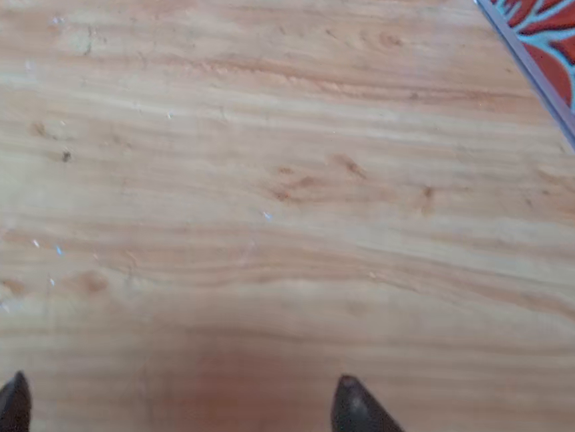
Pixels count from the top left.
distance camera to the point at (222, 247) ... 19.9 cm.
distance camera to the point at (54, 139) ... 19.9 cm.
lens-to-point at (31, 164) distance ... 18.8 cm.
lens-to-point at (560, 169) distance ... 29.1 cm.
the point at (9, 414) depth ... 7.9 cm.
